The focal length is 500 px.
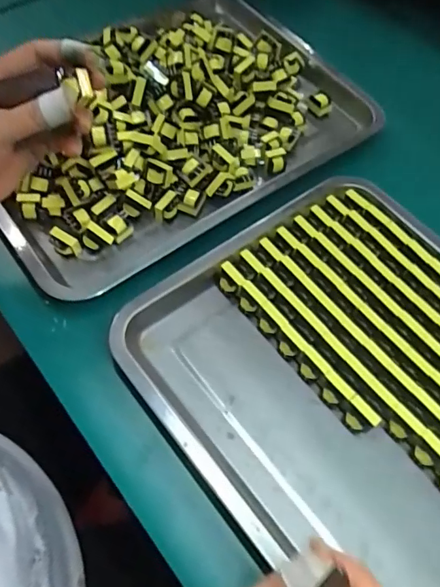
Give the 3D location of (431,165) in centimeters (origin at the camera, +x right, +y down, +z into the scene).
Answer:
(26.7, -16.2, 63.0)

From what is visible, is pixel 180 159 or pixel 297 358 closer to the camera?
pixel 297 358

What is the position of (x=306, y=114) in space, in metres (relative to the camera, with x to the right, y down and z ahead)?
(0.096, -0.199, 0.554)

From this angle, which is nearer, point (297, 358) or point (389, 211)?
point (297, 358)

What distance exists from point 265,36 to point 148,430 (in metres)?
0.451

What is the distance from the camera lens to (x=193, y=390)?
385mm

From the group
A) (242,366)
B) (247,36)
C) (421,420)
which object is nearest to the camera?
(421,420)

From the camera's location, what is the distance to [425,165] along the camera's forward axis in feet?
2.070

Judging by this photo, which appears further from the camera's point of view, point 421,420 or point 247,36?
point 247,36

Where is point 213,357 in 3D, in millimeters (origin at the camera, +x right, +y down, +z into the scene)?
(-5, 51, 401)

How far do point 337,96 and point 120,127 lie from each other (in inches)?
10.20

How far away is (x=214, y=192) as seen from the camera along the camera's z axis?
473mm

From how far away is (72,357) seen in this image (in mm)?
396

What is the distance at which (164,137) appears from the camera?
18.17 inches

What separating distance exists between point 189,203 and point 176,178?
0.027 metres

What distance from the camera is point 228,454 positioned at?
360 mm

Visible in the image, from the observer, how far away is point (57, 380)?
0.384 m

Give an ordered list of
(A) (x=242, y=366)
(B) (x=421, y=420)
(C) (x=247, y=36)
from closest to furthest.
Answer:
(B) (x=421, y=420), (A) (x=242, y=366), (C) (x=247, y=36)

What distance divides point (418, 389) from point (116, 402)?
0.746 feet

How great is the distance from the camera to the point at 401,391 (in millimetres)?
373

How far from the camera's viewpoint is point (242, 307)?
418 mm

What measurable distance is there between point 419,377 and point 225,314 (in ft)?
0.526

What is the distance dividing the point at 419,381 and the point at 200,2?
534mm
